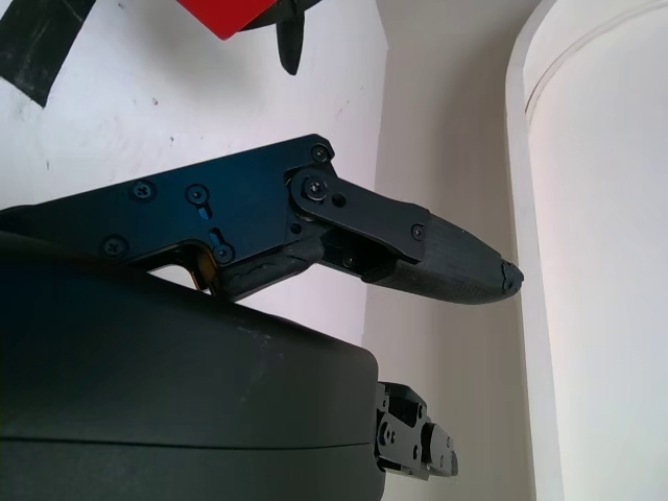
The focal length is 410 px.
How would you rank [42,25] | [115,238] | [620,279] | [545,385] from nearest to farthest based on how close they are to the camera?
1. [115,238]
2. [42,25]
3. [545,385]
4. [620,279]

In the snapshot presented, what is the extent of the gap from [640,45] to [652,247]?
0.540m

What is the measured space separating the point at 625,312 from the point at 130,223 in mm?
874

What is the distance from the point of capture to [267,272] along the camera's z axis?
0.086m

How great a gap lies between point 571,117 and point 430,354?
680mm

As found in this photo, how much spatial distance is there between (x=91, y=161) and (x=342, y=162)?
433 mm

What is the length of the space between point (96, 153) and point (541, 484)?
0.662 metres

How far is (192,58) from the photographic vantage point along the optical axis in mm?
313

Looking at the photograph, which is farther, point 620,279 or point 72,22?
point 620,279

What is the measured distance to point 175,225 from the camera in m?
0.078

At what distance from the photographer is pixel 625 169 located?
86.1 centimetres

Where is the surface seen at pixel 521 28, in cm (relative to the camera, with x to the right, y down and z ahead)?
(44.5, -55.6, 101.3)

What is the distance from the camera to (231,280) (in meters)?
0.082

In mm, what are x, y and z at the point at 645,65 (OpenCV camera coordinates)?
(708, -436, 950)

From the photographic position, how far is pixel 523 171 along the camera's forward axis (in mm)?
761

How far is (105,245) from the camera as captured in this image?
0.235ft

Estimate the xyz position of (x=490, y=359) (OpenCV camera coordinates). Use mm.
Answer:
(246, 180, 682)

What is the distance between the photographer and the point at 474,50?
1.009 meters

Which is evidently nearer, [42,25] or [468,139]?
[42,25]

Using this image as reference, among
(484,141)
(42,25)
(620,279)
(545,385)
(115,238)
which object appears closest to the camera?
(115,238)

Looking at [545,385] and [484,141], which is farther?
[484,141]

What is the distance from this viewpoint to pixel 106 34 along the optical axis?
242mm

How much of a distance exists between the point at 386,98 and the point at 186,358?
37.27 inches
